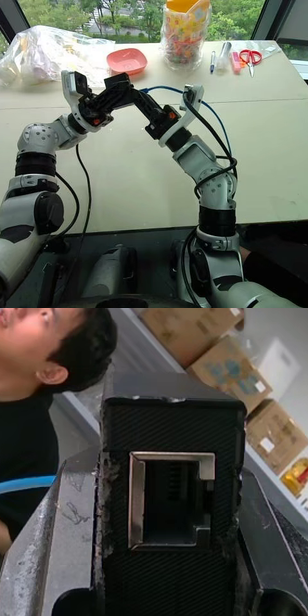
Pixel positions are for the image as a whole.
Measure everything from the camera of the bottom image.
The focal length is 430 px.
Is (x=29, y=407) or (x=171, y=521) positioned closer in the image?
(x=171, y=521)

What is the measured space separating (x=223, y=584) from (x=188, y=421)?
2.6 centimetres

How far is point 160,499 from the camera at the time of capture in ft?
0.224

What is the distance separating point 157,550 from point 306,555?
24 mm

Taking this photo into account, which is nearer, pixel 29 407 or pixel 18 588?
pixel 18 588

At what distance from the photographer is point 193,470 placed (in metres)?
0.068

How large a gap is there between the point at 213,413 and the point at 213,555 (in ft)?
0.071

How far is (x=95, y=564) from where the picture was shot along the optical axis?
65 millimetres

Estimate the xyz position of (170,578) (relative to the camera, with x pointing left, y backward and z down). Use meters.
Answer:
(-0.002, -0.068, 0.018)

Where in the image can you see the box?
(210, 314)

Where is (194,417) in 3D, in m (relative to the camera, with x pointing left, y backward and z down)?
(-0.006, -0.065, -0.007)

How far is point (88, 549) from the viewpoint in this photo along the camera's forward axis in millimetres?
66

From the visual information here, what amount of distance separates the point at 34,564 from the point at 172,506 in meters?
0.023

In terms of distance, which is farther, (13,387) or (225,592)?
(13,387)

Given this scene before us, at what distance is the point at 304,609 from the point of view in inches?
2.40

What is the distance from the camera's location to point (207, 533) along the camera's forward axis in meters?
0.067

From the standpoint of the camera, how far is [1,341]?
77.8 centimetres

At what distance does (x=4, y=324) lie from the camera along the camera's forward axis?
2.529ft
